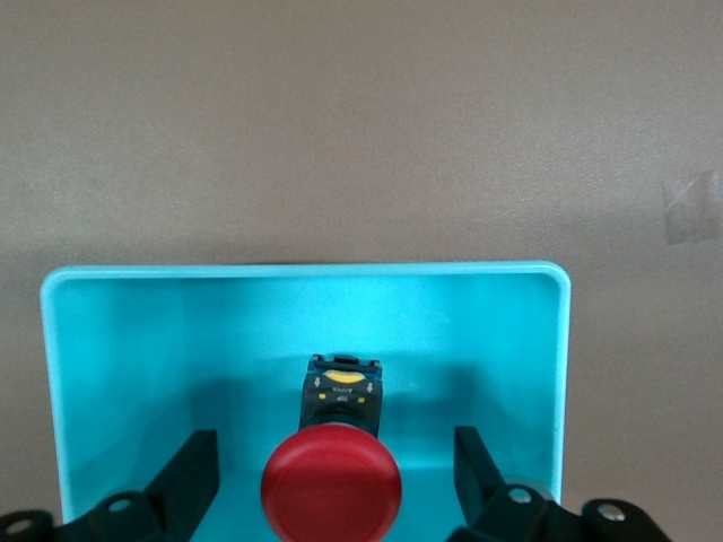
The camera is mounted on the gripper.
Question: Work out how far pixel <637, 344> is from the camera's viewpoint.
[1] 8.8 cm [2] 5.9 cm [3] 12.9 cm [4] 19.1 cm
Answer: 4

Question: What's the camera's distance to pixel <345, 477>?
[1] 11.3 cm [2] 18.8 cm
Answer: 1

Question: How far is pixel <637, 344> away from pixel <671, 57>?
[1] 12.1 cm [2] 21.1 cm [3] 6.9 cm [4] 3.9 cm
Answer: 1

Question: Where along the depth axis is pixel <153, 227>, counting from the camera?
[1] 77.4 cm [2] 37.4 cm [3] 18.1 cm
Answer: 3

Question: distance from camera to pixel <642, 129>?
[1] 6.2 cm [2] 3.7 cm [3] 18.0 cm [4] 10.6 cm
Answer: 3

Question: How far from the camera would you say pixel <671, 57> is?
[1] 51.1 cm [2] 30.1 cm [3] 17.7 cm
Answer: 3

Question: How far away from the viewer does pixel <583, 496> sit?
[1] 19.9 cm [2] 11.6 cm [3] 6.7 cm [4] 34.2 cm
Answer: 1

Question: Estimate how far from the lens pixel <129, 192> is.
[1] 10.9 cm [2] 29.4 cm [3] 6.7 cm [4] 17.9 cm
Answer: 4

